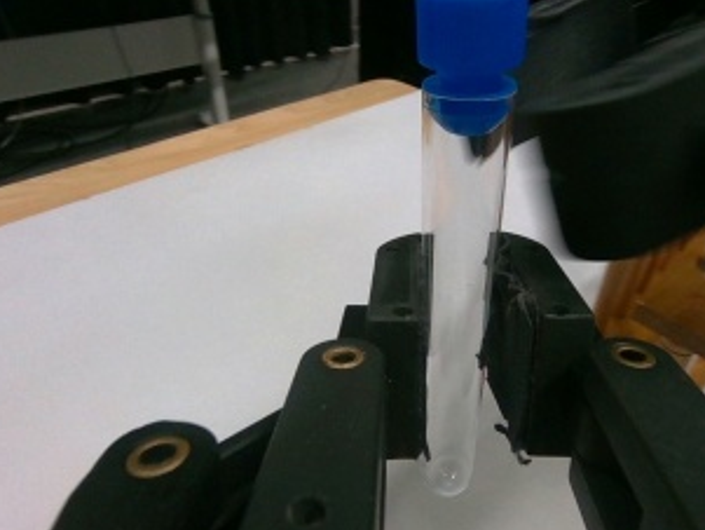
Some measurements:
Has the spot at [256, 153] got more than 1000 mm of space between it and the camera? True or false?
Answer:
False.
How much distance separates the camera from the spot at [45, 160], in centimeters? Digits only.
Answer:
173.4
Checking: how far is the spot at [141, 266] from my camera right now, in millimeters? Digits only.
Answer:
336
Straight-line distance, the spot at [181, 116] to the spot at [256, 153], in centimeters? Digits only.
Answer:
171.7
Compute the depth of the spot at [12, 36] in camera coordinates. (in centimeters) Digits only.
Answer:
163.1
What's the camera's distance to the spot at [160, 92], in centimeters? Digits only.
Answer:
216.4
